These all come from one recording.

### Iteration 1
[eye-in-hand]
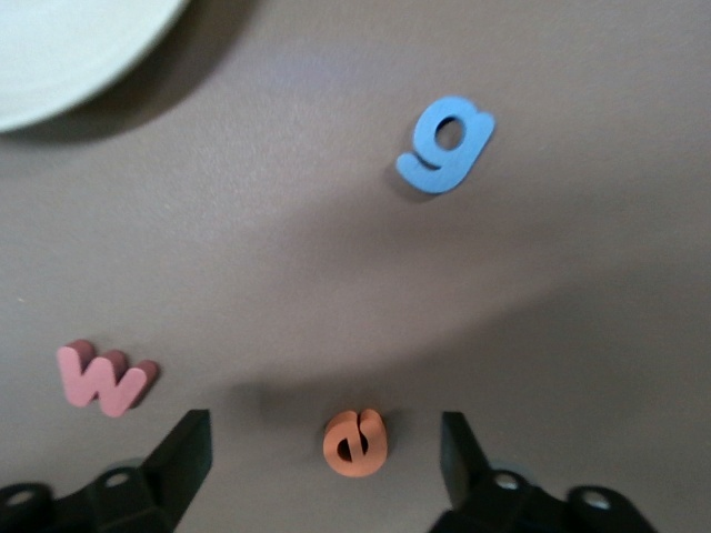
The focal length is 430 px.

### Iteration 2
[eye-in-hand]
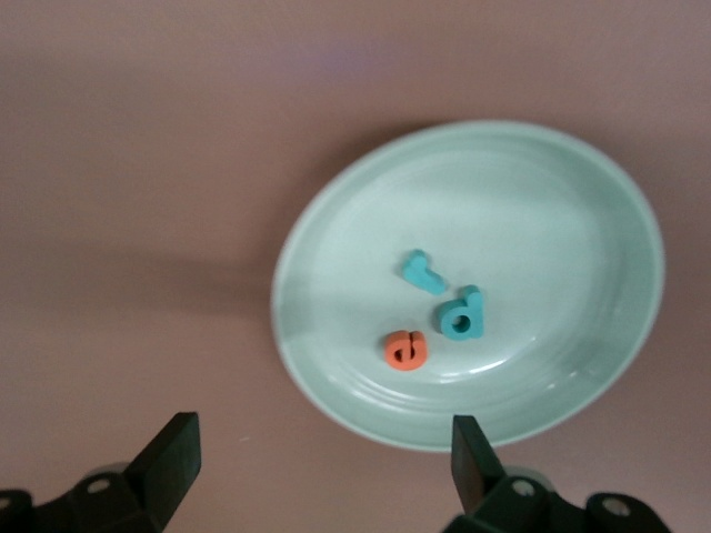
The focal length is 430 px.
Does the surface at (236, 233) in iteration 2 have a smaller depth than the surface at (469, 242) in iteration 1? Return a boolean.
false
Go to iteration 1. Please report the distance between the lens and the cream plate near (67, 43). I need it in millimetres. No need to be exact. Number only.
145
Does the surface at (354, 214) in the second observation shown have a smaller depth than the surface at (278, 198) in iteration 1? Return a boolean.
false
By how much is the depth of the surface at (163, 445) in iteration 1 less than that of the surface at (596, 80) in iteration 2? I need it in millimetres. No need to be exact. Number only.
75
